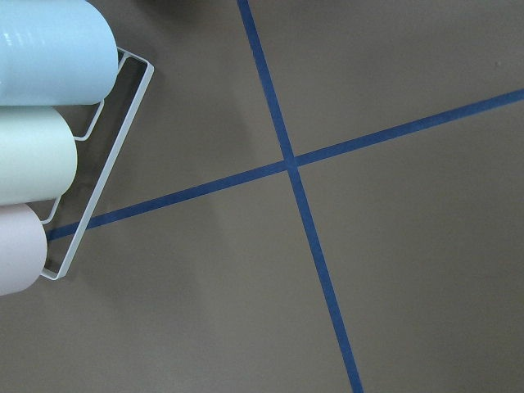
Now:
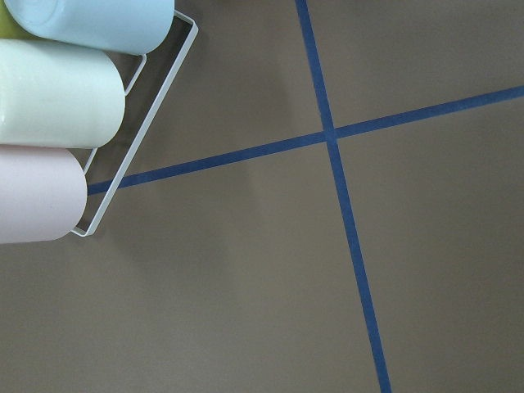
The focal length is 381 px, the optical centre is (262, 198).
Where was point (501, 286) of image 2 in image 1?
[471, 303]
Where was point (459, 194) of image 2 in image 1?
[422, 213]
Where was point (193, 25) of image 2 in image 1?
[148, 65]
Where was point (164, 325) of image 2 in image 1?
[140, 362]
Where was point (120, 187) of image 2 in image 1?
[89, 228]
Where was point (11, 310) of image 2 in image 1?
out of view
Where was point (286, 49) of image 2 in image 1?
[242, 82]
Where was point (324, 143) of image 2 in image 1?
[286, 172]
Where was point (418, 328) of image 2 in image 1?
[392, 349]
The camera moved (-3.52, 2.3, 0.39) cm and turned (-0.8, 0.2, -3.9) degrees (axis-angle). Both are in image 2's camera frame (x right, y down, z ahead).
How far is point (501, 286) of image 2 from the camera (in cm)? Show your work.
Same point in image 1: (471, 303)
Lens distortion: small
Without the rotation = (471, 303) rotated by (0.8, -0.2, 3.9) degrees = (461, 311)
Shift in x = 461 - 501 = -40 px
Pixels from centre = 461 - 262 = 199 px
Depth = (focal length * move right - pixels from centre * move ahead) / shift = (381 * (-3.52) - 199 * 0.39) / (-40) = (-1341.12 - 77.61) / (-40) = -1418.73 / (-40) = 35.5 cm
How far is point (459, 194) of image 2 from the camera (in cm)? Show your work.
Same point in image 1: (422, 213)
Lens distortion: small
Without the rotation = (422, 213) rotated by (0.8, -0.2, 3.9) degrees = (419, 218)
Shift in x = 419 - 459 = -40 px
Pixels from centre = 419 - 262 = 157 px
Depth = (focal length * move right - pixels from centre * move ahead) / shift = (381 * (-3.52) - 157 * 0.39) / (-40) = (-1341.12 - 61.23) / (-40) = -1402.35 / (-40) = 35.1 cm
